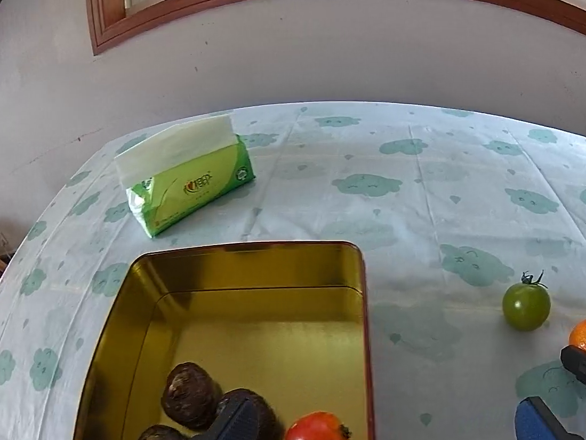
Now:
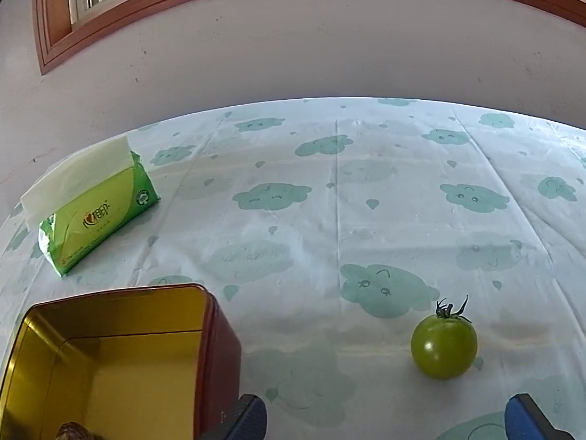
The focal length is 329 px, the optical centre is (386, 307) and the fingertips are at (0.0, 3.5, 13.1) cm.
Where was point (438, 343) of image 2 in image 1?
[525, 302]
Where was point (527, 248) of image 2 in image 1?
[575, 243]
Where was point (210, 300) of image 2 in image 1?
[360, 255]
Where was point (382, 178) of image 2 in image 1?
[458, 179]
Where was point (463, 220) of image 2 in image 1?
[525, 218]
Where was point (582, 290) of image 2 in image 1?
out of view
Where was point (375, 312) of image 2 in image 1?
[470, 281]
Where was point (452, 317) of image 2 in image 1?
[533, 284]
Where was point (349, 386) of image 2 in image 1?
[456, 334]
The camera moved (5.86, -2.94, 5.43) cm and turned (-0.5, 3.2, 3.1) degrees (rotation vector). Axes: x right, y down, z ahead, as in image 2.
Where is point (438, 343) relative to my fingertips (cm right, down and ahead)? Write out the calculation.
In image 1: (525, 302)
Lens distortion: too large to triangulate
Estimated depth ≈ 16.5 cm
Right of the camera = (x - centre x) · depth / focal length = (438 - 386) · 16.5 / 329 = 2.6 cm
Down from the camera = (y - centre y) · depth / focal length = (343 - 307) · 16.5 / 329 = 1.8 cm
Offset = (right, down, depth) - fingertips = (2.6, 1.8, 16.5) - (0.0, 3.5, 13.1) = (2.6, -1.7, 3.4) cm
Is that point where the fingertips would close? no
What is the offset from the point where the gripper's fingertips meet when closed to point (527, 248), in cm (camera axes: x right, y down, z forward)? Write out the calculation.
In image 1: (575, 243)
Lens distortion: too large to triangulate
Estimated depth ≈ 25.7 cm
Right of the camera ≈ 11.9 cm
Down from the camera ≈ -5.0 cm
Offset = (right, down, depth) - fingertips = (11.9, -5.0, 25.7) - (0.0, 3.5, 13.1) = (11.9, -8.5, 12.6) cm
Is that point where the fingertips would close? no
